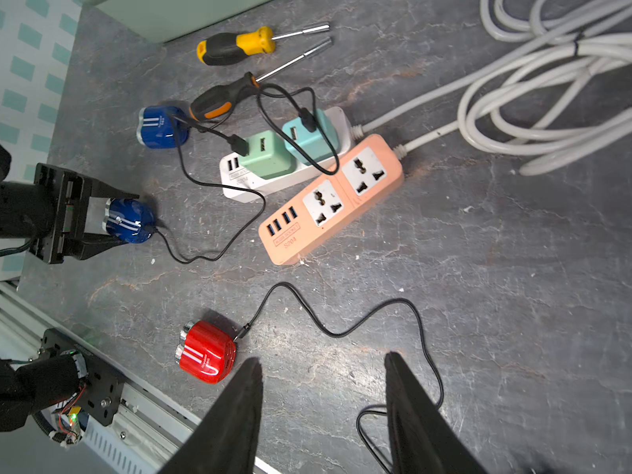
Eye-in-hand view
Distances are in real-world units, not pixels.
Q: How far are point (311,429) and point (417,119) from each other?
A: 32.6cm
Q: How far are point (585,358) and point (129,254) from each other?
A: 54.5cm
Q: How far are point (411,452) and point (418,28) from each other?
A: 34.0cm
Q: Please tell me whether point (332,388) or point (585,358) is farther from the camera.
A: point (332,388)
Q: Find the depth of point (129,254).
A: 41.2cm
